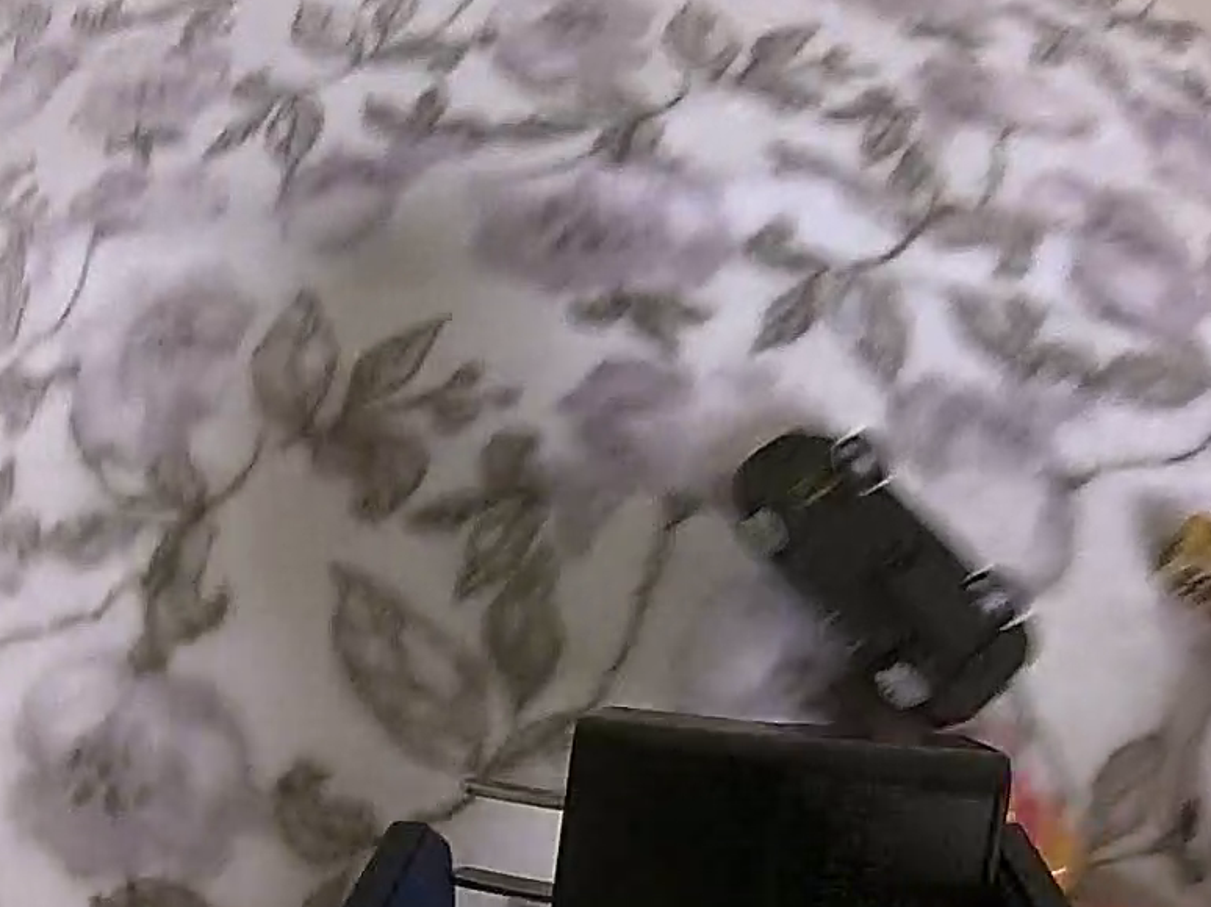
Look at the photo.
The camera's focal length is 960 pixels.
* **depth reading for the floral bedspread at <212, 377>:** 0.24 meters.
* **max dimension of the black toy car:** 0.08 meters.
* **depth reading for the black power adapter:** 0.11 meters.
* **the black toy car depth value:** 0.20 meters.
* **Euclidean distance the black power adapter at <767, 892> to the floral bedspread at <212, 377>:** 0.22 meters.
